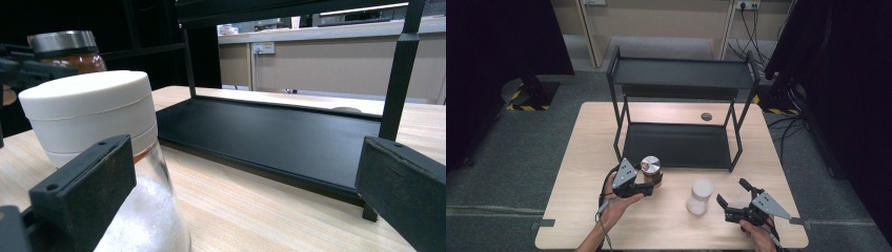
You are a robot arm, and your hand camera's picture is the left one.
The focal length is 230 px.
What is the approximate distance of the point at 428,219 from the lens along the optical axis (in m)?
0.05

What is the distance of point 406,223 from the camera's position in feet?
0.17

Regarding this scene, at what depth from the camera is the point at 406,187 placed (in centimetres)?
5.2

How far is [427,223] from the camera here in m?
0.05

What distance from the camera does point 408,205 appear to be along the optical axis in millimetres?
52

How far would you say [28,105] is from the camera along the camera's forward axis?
0.200 feet

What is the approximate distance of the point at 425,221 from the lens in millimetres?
49

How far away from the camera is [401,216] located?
0.05 meters
